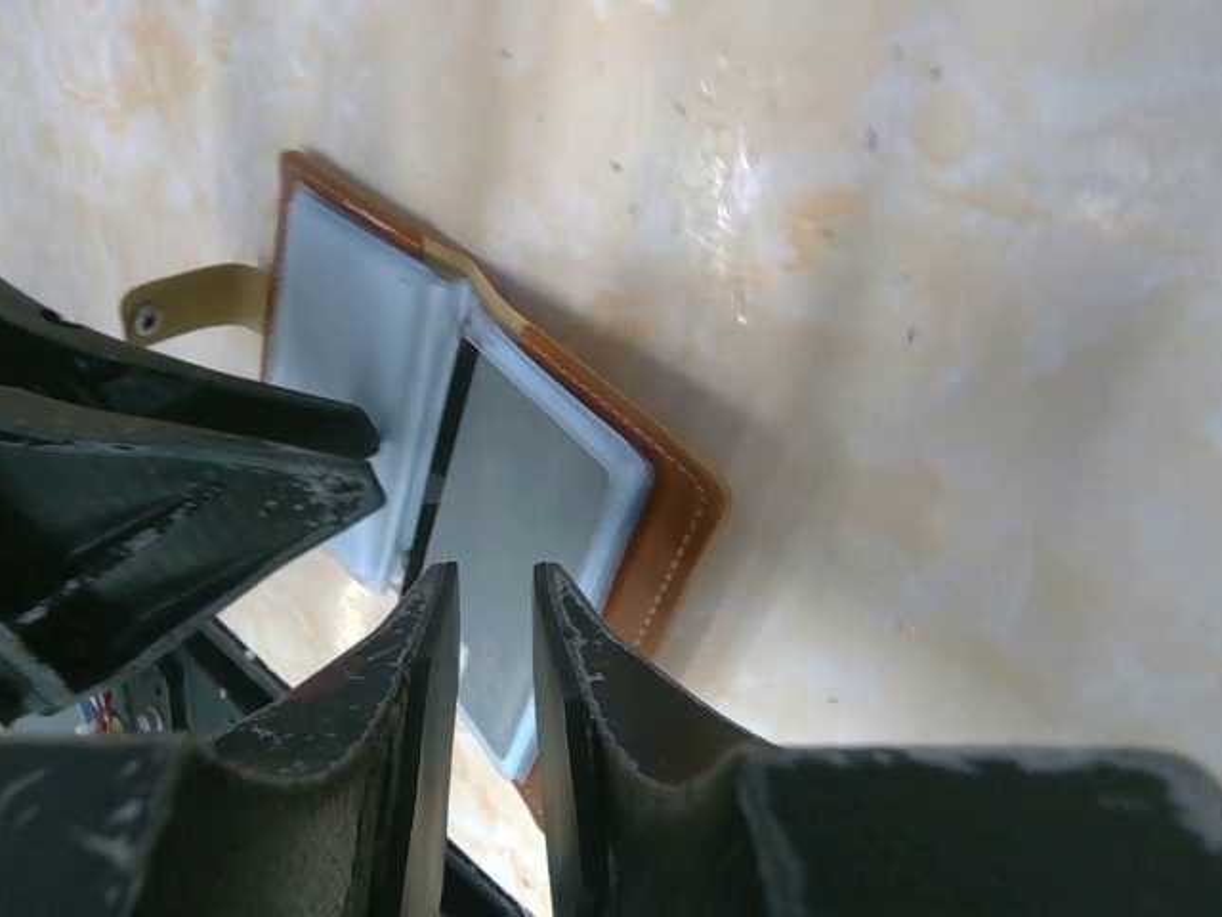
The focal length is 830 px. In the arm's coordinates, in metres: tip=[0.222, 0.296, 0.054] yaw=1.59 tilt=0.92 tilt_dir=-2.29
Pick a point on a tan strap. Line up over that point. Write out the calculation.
Tan strap: pixel (210, 297)
Spot straight below the gripper: (571, 545)
Error right in the picture ≈ -0.126 m
Error up in the picture ≈ 0.038 m
Picture right, in the arm's axes = (cos(yaw), sin(yaw)) = (cos(1.59), sin(1.59)) = (-0.019, 1.000)
Picture up, in the arm's axes = (-sin(yaw), cos(yaw)) = (-1.000, -0.019)
Move = error right × picture right + error up × picture up = -0.126 × (-0.019, 1.000) + 0.038 × (-1.000, -0.019) = (-0.036, -0.127) m
Goal = tip + move = (0.222, 0.296) + (-0.036, -0.127) = (0.186, 0.169) m
Distance to move = √((-0.036)² + (-0.127)²) = 0.132 m
Already lined up (within 0.02 m)? 0.132 ≥ 0.02, so no
